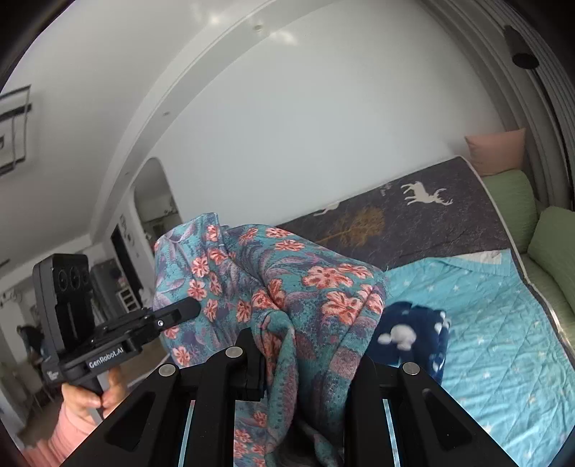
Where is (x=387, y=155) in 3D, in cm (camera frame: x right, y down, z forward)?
(55.9, -54.5, 109.1)

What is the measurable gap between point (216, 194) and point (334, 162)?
972mm

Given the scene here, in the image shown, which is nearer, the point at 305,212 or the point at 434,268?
the point at 434,268

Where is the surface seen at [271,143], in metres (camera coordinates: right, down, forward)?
(-0.120, -0.725, 1.369)

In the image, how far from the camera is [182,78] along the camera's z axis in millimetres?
1209

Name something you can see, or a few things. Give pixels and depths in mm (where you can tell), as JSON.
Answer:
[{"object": "turquoise quilt", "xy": [484, 323]}, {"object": "pink pillow", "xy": [495, 147]}, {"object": "dark blue printed garment", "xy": [420, 334], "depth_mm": 382}, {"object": "dark grey bedspread", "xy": [431, 223], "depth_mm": 846}]

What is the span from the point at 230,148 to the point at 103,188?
95.03 inches

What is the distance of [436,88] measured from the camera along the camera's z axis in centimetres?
81.0

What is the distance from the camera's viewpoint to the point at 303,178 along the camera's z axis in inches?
52.89

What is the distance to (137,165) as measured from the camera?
6.906ft

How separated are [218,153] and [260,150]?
396 mm

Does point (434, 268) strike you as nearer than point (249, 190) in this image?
Yes

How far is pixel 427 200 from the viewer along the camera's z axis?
901 mm

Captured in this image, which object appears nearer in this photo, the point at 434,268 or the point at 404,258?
the point at 434,268

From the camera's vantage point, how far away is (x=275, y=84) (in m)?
1.212

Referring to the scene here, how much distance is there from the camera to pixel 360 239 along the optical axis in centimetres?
105.4

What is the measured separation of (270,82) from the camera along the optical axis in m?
1.221

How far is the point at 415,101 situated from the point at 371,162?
1.633 ft
